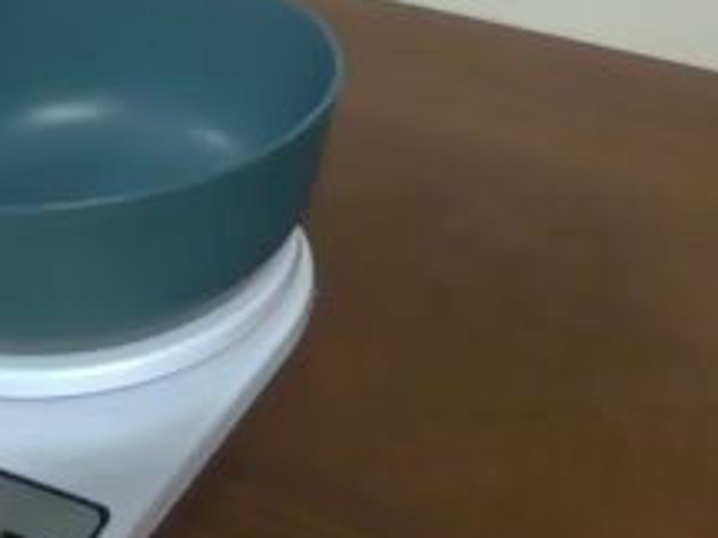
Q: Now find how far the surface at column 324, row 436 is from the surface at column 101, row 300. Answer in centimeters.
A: I'd say 9.3 centimeters.
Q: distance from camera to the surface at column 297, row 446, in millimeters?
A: The surface at column 297, row 446 sits about 354 millimeters away.
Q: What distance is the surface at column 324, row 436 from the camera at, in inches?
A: Somewhere near 14.1 inches.
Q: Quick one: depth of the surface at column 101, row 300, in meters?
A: It's about 0.301 meters away.
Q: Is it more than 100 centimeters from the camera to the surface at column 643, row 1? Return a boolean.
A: false
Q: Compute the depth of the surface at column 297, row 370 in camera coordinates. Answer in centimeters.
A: Close to 38.3 centimeters.
